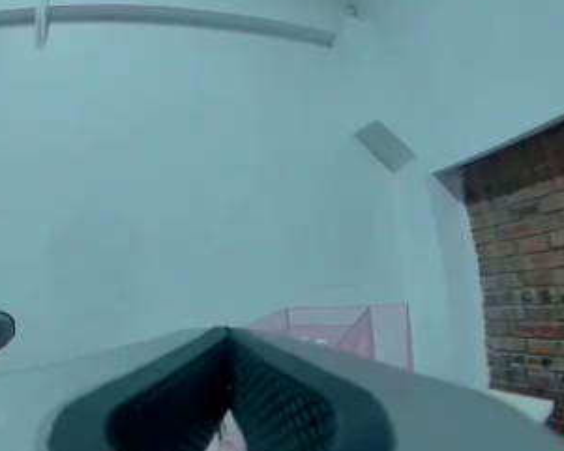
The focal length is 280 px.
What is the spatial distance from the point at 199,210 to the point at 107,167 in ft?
1.00

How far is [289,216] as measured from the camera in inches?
36.27

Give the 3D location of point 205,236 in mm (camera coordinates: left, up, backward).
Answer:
(223, -35, -807)

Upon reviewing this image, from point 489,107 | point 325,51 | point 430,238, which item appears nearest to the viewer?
point 489,107

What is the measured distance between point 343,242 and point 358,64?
0.71 meters

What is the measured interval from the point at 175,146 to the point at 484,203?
110.2cm

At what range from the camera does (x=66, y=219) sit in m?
0.66

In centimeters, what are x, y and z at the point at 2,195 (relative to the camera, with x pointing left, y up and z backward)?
(80.1, 6.7, -58.6)

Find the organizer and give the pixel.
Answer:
(332, 330)

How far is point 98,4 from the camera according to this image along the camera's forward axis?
707 mm

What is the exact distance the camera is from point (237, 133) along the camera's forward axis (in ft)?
2.95

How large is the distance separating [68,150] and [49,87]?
10.12 inches

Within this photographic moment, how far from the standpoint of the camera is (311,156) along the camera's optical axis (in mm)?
992

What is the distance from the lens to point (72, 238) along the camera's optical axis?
2.164 feet

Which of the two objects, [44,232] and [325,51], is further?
[325,51]

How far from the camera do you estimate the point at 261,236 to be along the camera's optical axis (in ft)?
2.86

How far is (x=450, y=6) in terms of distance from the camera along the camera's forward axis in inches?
29.29

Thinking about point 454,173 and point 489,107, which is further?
point 454,173
